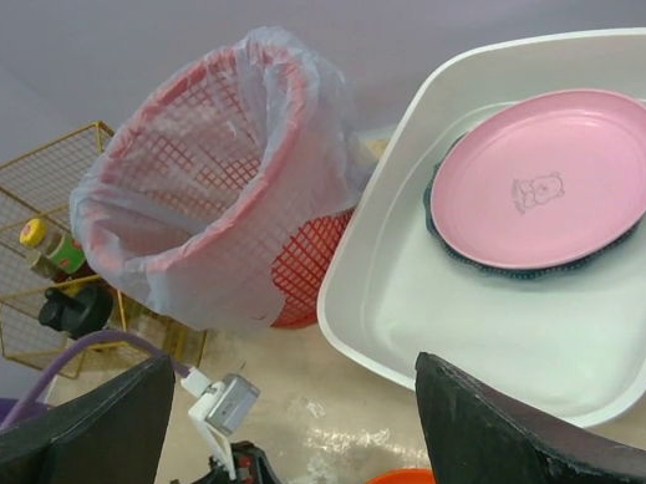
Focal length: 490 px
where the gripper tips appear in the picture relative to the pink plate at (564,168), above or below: below
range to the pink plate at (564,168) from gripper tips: 42.7 cm
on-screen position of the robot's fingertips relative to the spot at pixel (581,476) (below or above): above
